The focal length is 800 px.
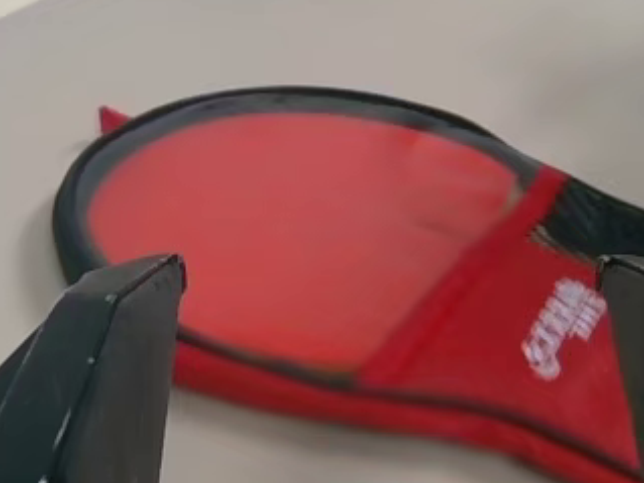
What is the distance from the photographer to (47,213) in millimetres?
330

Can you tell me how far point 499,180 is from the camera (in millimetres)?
325

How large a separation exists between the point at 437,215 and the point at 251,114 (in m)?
0.11

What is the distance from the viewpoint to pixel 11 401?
67 mm

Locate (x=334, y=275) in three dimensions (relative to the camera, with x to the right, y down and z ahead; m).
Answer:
(0.005, 0.012, 0.280)

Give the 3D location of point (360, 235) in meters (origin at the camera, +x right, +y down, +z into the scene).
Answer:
(0.015, -0.002, 0.301)

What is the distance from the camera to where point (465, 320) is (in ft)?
0.81

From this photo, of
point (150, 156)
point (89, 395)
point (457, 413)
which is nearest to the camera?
point (89, 395)

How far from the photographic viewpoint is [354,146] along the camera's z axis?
0.35m

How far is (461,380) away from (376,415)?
27 millimetres

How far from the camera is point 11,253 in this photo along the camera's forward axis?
30.7 cm

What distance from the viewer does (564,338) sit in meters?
0.23

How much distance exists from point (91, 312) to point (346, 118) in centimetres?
30.2

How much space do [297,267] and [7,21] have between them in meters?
0.33

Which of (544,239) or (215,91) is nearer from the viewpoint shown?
(544,239)

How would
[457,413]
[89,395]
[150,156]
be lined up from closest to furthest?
[89,395] → [457,413] → [150,156]

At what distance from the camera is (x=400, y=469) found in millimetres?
229

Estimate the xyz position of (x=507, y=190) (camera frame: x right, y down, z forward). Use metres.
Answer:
(0.076, -0.021, 0.318)

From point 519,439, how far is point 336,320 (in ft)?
0.23

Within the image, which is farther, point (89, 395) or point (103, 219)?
point (103, 219)

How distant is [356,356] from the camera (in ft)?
0.80

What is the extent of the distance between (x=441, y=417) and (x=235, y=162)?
0.16m
